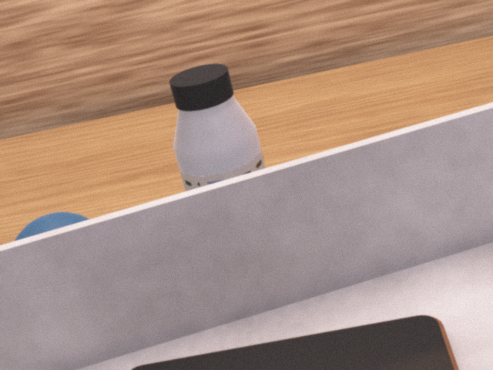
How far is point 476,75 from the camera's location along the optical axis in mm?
645

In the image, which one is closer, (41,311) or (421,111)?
(41,311)

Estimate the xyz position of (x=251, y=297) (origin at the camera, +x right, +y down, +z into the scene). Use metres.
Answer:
(0.002, 0.055, 0.417)

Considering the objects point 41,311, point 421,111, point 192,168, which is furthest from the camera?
point 421,111

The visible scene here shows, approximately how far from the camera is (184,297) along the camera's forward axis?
41.0cm

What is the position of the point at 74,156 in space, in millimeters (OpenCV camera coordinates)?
(-137, -23, 683)

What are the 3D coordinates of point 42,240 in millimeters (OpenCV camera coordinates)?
(-92, 25, 384)

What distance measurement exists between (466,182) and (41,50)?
1.484 ft

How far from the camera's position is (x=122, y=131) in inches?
27.92

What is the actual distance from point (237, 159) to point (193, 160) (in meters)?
0.02

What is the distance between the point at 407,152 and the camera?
403 mm

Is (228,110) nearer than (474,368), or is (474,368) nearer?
(474,368)

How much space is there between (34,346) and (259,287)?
0.11 m

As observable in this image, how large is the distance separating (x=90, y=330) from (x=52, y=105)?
401mm

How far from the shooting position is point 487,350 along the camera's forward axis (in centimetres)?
36.0

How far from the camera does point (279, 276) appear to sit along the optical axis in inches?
16.36

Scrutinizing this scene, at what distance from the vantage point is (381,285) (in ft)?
1.38

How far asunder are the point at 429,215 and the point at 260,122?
0.849 feet

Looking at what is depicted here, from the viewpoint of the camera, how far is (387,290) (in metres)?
0.41

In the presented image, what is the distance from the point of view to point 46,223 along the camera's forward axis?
17.42 inches

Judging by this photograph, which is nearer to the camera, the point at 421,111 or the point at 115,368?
the point at 115,368

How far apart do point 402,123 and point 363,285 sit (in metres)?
0.20

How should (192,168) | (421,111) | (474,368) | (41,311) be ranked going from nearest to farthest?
(474,368) < (41,311) < (192,168) < (421,111)
